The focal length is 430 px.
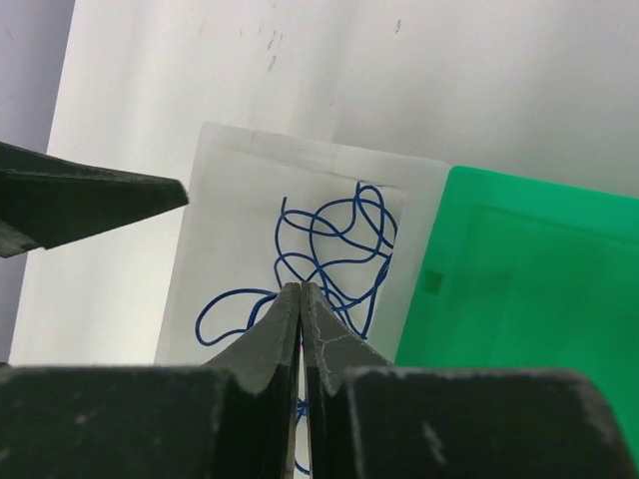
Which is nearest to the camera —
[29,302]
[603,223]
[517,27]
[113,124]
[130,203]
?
[603,223]

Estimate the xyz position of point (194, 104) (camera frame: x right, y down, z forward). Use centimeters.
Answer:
(-9.7, -10.4, 32.9)

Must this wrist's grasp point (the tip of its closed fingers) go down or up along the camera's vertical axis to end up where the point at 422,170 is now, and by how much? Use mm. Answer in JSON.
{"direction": "up", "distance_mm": 39}

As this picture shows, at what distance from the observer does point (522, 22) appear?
192mm

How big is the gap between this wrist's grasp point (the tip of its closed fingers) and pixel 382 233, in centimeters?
8.7

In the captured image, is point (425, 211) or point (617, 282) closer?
point (425, 211)

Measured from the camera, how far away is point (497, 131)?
196mm

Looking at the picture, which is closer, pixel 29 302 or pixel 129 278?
pixel 129 278

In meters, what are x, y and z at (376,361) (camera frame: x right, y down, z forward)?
(0.011, 0.023, 0.081)

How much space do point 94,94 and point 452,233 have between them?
1.404ft

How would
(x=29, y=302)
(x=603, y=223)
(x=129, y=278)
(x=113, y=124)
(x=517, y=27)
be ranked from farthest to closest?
(x=29, y=302) > (x=113, y=124) > (x=129, y=278) > (x=517, y=27) > (x=603, y=223)

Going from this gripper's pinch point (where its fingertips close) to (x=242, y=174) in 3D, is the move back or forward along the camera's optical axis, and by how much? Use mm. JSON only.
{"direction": "forward", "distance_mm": 59}

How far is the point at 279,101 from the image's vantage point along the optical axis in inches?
10.86

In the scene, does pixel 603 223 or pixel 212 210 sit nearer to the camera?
pixel 603 223

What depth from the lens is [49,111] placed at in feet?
1.70

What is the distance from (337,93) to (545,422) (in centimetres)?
23.8

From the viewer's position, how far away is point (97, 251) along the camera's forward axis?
1.351 feet

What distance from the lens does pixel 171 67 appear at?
1.145ft

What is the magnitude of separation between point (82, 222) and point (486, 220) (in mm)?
142

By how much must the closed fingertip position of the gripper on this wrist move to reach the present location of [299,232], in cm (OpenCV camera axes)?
(-0.5, -2.2, 10.7)

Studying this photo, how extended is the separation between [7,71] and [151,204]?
0.46 m

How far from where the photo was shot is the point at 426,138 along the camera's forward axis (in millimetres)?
216

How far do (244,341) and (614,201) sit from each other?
0.09m

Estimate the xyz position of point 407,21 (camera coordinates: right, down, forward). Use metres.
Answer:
(0.046, -0.113, 0.225)

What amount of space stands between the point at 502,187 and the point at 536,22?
0.374 ft

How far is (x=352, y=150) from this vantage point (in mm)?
150

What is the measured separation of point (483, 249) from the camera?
0.14 metres
